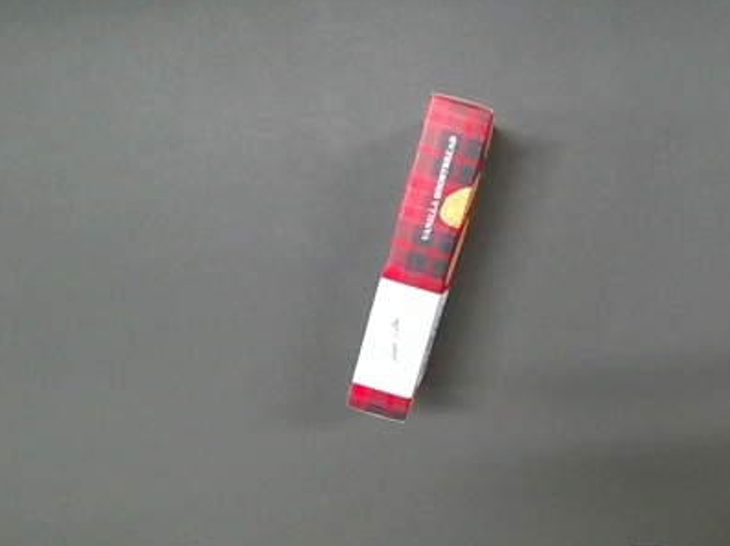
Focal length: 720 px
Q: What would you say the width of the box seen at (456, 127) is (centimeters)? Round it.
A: 4
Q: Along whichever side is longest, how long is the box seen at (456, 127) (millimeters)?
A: 211
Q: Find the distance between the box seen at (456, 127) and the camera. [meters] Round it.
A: 0.44
